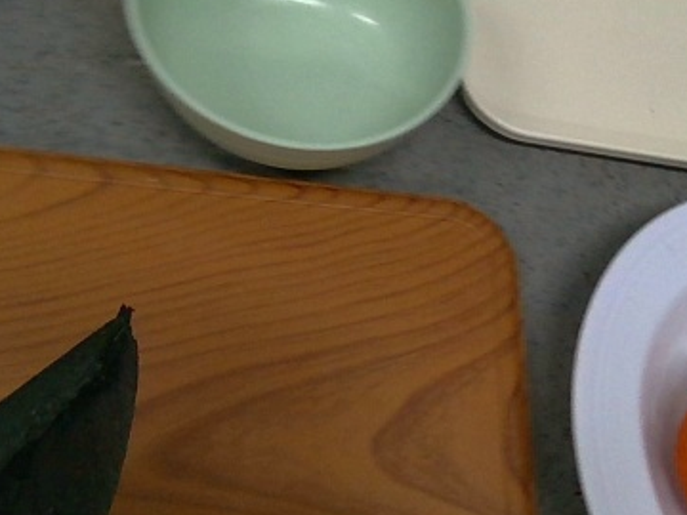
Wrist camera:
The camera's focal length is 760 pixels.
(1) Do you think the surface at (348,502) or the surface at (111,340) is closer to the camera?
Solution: The surface at (111,340).
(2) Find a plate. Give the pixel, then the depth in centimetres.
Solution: (638,351), 29 centimeters
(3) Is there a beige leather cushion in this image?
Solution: No.
